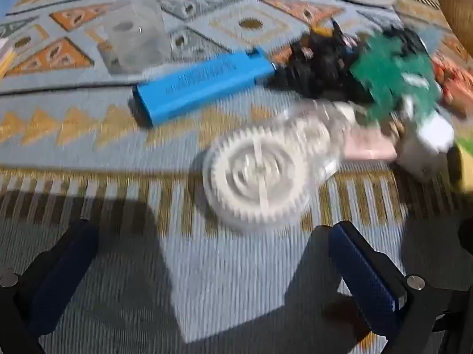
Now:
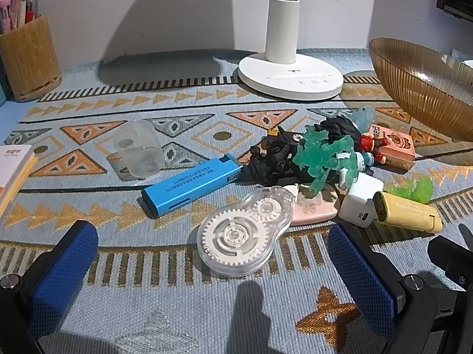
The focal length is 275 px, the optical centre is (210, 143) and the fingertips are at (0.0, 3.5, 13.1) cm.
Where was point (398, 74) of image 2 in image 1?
[470, 2]
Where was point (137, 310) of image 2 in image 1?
[111, 268]
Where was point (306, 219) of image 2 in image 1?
[358, 157]
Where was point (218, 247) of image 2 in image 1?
[233, 188]
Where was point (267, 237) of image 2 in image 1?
[305, 177]
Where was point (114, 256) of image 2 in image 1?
[88, 183]
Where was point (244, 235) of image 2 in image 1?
[274, 174]
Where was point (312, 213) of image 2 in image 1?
[366, 150]
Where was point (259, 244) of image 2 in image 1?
[294, 189]
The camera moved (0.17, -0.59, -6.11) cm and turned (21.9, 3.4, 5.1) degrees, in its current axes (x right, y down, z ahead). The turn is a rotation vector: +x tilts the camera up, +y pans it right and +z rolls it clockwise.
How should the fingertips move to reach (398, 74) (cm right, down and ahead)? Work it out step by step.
Match in image 1: (470, 2)
Lens distortion: too large to triangulate
Depth ≈ 25.2 cm
Right of the camera ≈ 21.3 cm
Down from the camera ≈ -7.8 cm
From the fingertips = (right, down, depth) - fingertips = (21.3, -7.8, 25.2) - (0.0, 3.5, 13.1) = (21.3, -11.3, 12.1) cm
Would closing now pinch that exact spot? no
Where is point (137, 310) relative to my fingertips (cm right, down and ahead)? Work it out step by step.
Match in image 1: (111, 268)
Lens distortion: too large to triangulate
Depth ≈ 13.4 cm
Right of the camera ≈ -4.3 cm
Down from the camera ≈ 9.6 cm
From the fingertips = (right, down, depth) - fingertips = (-4.3, 9.6, 13.4) - (0.0, 3.5, 13.1) = (-4.3, 6.1, 0.3) cm
Would closing now pinch that exact spot? no
